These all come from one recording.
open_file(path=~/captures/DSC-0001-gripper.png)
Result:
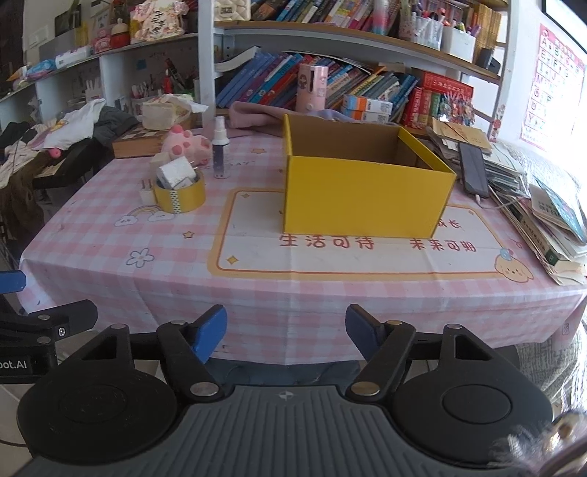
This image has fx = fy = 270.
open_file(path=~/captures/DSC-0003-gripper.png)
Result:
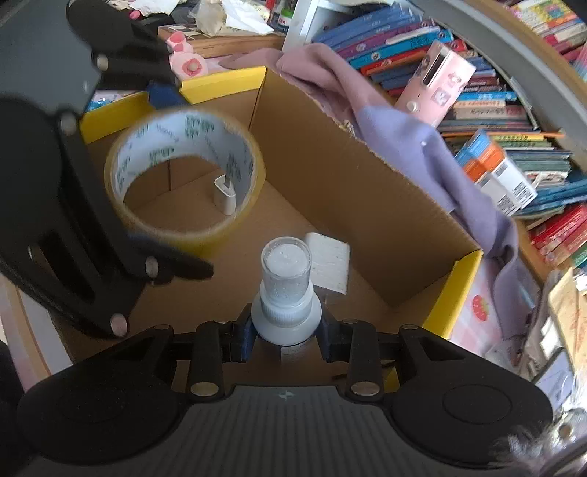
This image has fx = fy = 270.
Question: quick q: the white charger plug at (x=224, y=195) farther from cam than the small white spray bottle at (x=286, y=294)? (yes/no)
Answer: yes

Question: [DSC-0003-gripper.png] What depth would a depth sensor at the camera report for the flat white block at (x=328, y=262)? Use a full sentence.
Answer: The range from the camera to the flat white block at (x=328, y=262) is 22.8 centimeters.

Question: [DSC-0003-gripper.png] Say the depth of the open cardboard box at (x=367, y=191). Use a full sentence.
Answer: The open cardboard box at (x=367, y=191) sits 20.9 centimeters from the camera.

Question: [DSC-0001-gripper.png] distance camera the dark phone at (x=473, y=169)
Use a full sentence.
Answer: The range from the camera to the dark phone at (x=473, y=169) is 54.5 centimeters.

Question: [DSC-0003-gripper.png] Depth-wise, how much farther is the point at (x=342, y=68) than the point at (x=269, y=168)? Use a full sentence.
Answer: The difference in camera distance, the point at (x=342, y=68) minus the point at (x=269, y=168), is 9.2 centimeters.

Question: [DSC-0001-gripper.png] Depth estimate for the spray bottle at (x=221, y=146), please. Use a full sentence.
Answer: The spray bottle at (x=221, y=146) has a depth from the camera of 46.8 centimeters.

